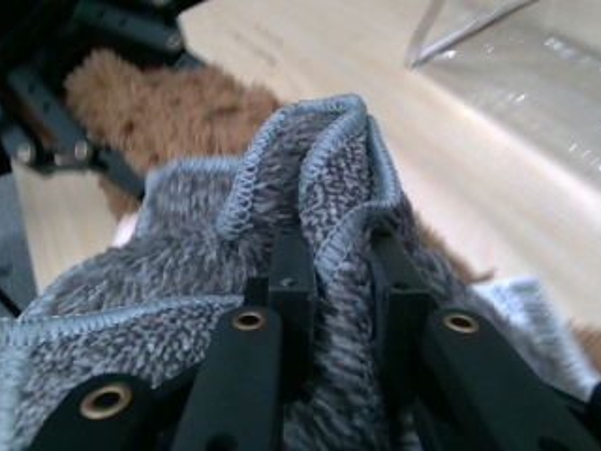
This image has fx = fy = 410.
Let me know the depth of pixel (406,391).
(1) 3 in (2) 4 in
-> (1)
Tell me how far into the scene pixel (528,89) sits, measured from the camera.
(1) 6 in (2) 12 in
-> (2)
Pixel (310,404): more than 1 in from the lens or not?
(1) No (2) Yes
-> (2)
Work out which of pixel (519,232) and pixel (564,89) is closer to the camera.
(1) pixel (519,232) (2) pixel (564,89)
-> (1)
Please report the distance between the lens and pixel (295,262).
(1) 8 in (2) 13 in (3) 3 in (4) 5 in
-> (3)
